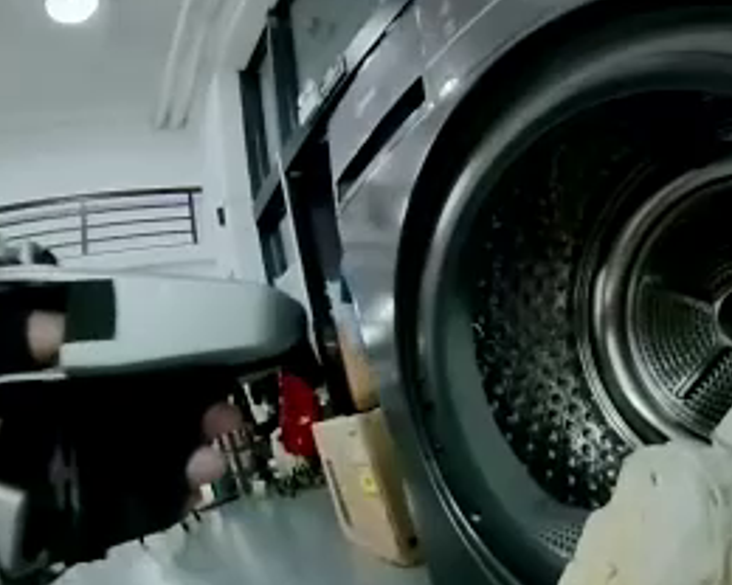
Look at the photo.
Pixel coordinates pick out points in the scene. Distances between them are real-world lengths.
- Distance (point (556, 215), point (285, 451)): 2909mm.
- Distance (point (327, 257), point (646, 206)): 3176mm.
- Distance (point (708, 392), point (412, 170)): 565mm.
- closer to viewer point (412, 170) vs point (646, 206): Point (412, 170).
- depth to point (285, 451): 3083mm.
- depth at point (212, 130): 5225mm.
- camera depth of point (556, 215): 627mm.
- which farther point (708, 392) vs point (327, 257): Point (327, 257).
